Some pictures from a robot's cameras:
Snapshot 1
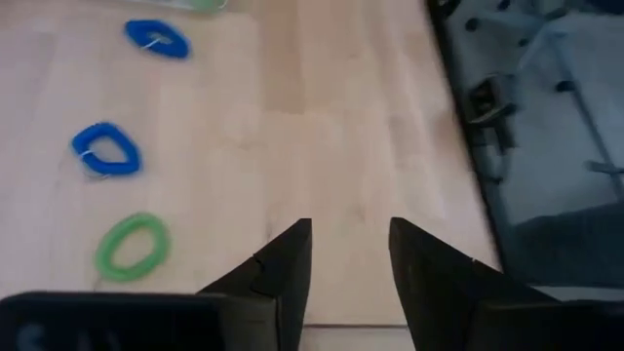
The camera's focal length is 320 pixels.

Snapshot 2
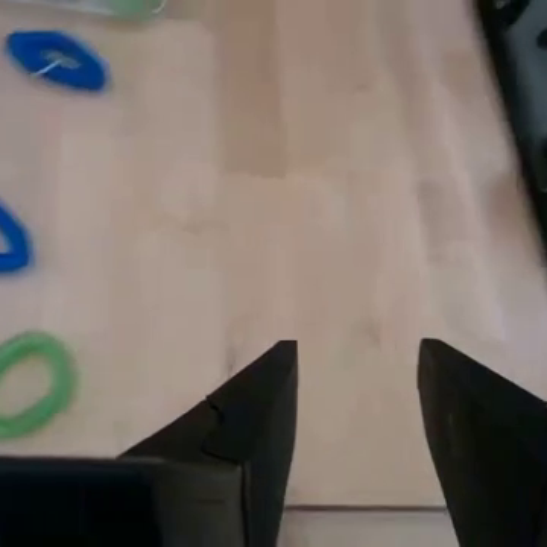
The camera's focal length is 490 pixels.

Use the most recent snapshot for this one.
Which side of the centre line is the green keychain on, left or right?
Left.
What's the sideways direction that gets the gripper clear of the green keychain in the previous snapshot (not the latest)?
Right.
